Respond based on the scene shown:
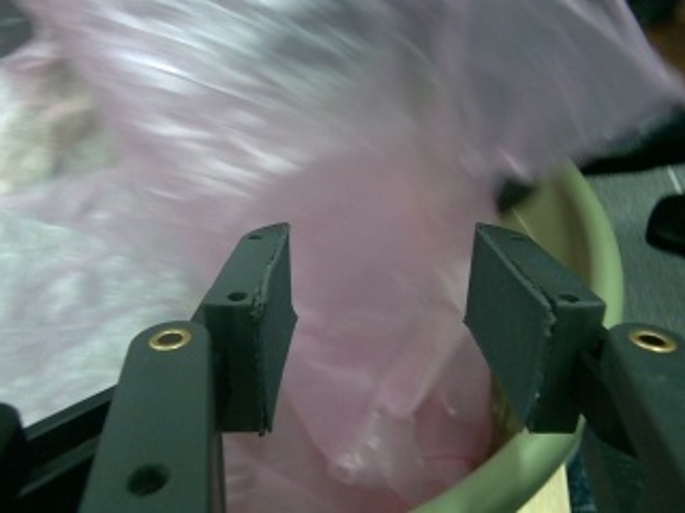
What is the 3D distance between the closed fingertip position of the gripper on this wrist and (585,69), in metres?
0.07

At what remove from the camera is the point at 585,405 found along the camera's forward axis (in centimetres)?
7.3

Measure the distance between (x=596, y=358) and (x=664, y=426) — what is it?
2.1cm

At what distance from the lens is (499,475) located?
90 millimetres

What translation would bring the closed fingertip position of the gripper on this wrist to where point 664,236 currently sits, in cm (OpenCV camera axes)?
(28.7, -2.6, 31.0)

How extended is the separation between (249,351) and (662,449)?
5.8cm

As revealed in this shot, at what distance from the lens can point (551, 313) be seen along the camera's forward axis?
7.3 centimetres

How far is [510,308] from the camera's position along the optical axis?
3.38 inches

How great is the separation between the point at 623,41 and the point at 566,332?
8.2 centimetres

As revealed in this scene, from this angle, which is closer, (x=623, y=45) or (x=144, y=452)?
(x=144, y=452)

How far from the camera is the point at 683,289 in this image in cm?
109.5

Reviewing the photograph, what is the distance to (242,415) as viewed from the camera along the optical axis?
0.266ft

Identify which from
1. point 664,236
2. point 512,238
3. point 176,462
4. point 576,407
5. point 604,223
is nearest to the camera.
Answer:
point 176,462

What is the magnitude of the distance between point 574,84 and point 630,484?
9.6cm

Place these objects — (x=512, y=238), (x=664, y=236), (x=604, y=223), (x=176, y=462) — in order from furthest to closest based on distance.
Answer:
(x=664, y=236) > (x=604, y=223) > (x=512, y=238) > (x=176, y=462)

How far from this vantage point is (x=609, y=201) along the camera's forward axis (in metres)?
1.33

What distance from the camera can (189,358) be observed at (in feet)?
0.22

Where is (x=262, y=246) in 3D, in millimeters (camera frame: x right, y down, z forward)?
(-17, -2, 97)

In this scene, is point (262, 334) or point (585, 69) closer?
point (262, 334)

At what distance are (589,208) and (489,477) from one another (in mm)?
92

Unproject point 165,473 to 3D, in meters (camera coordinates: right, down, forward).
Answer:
(-0.019, 0.023, 0.049)

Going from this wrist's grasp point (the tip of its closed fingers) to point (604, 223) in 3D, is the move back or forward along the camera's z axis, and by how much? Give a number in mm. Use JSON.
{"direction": "forward", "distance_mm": 25}

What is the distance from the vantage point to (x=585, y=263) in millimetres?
135

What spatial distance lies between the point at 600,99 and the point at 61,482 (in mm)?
137

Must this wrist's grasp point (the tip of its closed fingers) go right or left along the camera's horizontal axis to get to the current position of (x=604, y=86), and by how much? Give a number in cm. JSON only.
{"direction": "right", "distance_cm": 5.6}

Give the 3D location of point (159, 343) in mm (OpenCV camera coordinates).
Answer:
(-28, 13, 71)

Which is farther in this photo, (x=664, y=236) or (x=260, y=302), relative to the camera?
(x=664, y=236)
